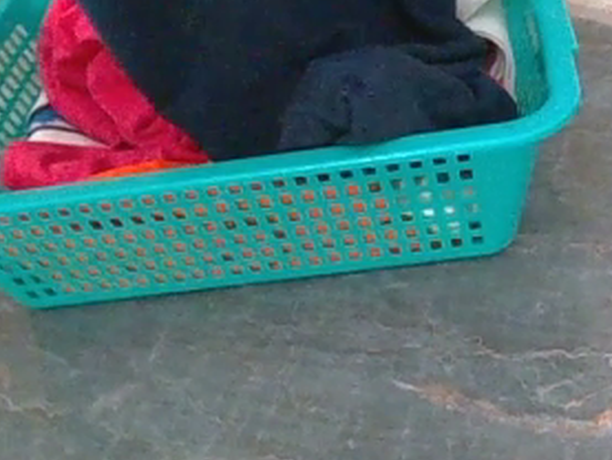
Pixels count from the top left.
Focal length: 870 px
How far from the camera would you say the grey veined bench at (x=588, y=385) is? 378 millimetres
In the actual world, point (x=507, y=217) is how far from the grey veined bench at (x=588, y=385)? 88 millimetres
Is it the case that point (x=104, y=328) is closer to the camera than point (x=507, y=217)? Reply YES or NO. NO
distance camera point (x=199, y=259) 450 millimetres
